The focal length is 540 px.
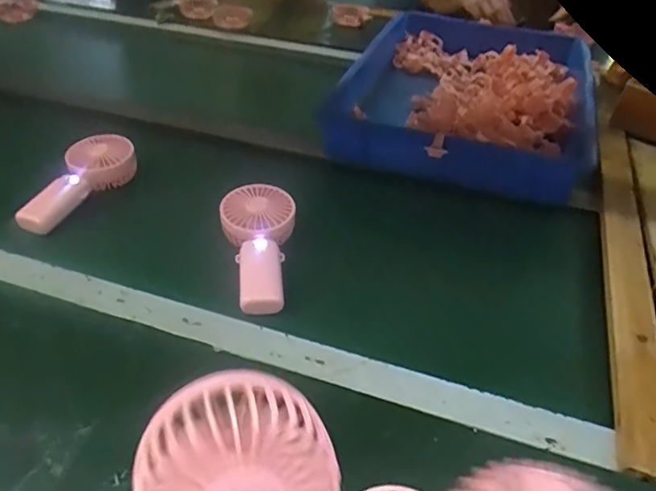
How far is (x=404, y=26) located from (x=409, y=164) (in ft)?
1.67

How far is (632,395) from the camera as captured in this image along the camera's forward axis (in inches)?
18.76

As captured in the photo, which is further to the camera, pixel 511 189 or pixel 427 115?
pixel 427 115

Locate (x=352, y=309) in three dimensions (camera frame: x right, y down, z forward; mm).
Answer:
(29, 74, 634)

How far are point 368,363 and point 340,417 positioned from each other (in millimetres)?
64

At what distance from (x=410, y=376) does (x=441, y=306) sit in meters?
0.17

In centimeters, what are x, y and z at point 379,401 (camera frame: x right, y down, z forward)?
(4.4, 13.5, 47.3)

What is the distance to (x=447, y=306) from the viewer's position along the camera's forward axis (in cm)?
65.5

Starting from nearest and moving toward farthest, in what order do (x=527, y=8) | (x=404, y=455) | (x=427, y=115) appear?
1. (x=404, y=455)
2. (x=427, y=115)
3. (x=527, y=8)

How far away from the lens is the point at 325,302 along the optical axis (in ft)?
2.06

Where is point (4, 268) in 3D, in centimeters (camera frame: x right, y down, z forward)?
(-34.9, 2.5, 57.1)

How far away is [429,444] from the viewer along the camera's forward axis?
0.45 metres

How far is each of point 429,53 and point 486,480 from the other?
3.024ft

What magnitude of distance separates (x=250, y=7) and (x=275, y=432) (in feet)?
3.92

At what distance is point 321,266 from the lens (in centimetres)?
64.4

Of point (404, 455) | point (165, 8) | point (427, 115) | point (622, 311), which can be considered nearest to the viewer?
point (404, 455)

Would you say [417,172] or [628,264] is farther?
[417,172]

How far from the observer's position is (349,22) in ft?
3.98

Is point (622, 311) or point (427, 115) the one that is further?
point (427, 115)

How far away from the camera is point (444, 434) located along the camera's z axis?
17.99 inches

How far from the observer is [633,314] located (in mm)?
553

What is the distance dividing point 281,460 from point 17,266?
471mm

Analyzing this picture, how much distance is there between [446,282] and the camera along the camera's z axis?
664mm
